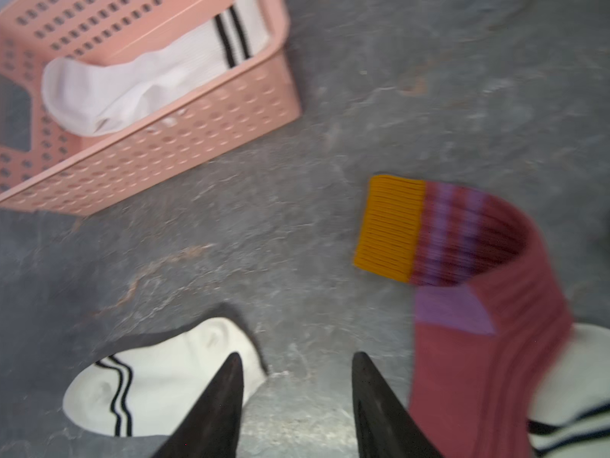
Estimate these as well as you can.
Would the lens need a longer focus distance for the white sock near (134, 395) than for the maroon sock near (493, 315)? -> Yes
Which way, right or left, would I slide the gripper in a photo edit to move it toward the maroon sock near (493, 315)? -> Right
If a spotlight crossed the photo starting at the right edge, would it light the white sock near (134, 395) before or after lighting the centre? -> After
Which direction, right or left, in the camera's frame, would you tell someone to slide the maroon sock near (493, 315) so it sits level with the gripper side to side? -> Left
If a horizontal line swept down the image from its top edge, which would it touch first, the maroon sock near (493, 315) or the white sock near (134, 395)? -> The maroon sock
If this photo were rotated a quarter turn anticlockwise, which part would the white sock near (134, 395) end up in, top or bottom? -> Bottom
